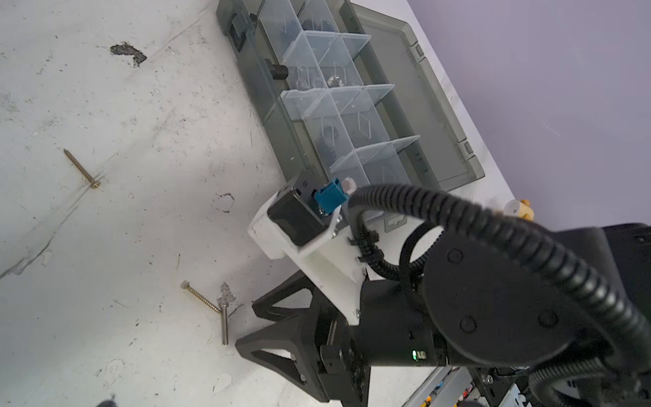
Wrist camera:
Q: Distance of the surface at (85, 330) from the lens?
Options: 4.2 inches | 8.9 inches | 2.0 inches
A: 8.9 inches
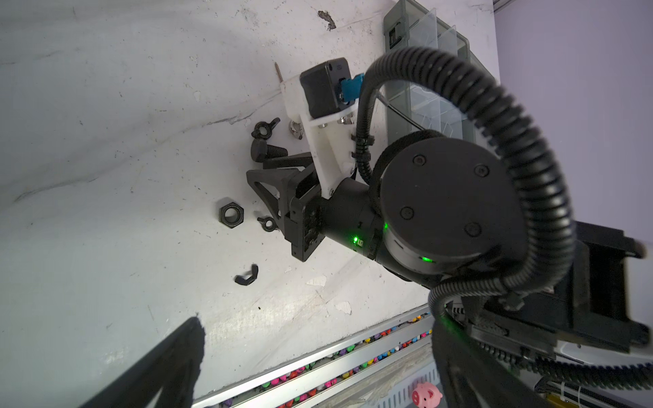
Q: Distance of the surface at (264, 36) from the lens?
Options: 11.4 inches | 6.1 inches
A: 11.4 inches
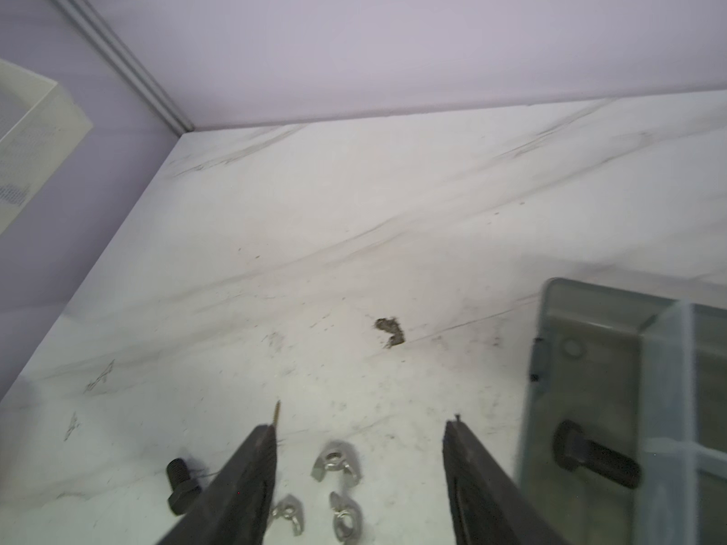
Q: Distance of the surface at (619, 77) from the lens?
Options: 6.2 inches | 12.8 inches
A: 12.8 inches
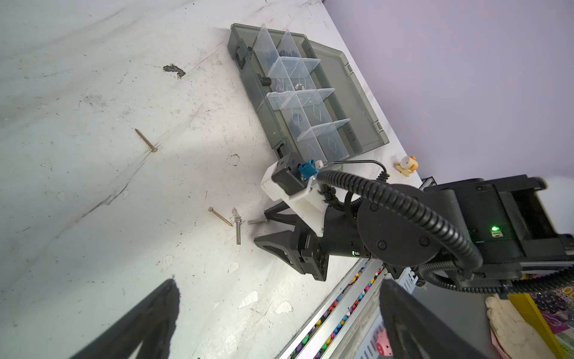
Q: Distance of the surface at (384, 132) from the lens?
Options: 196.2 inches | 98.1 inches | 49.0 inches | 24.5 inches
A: 24.5 inches
